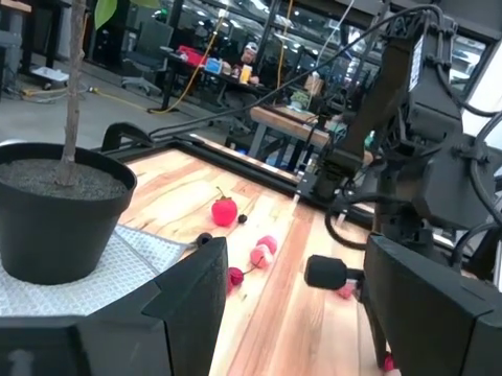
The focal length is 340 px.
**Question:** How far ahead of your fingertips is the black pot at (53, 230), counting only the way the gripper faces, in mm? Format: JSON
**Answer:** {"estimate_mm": 149}

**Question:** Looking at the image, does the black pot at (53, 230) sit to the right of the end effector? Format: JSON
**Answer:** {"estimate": false}

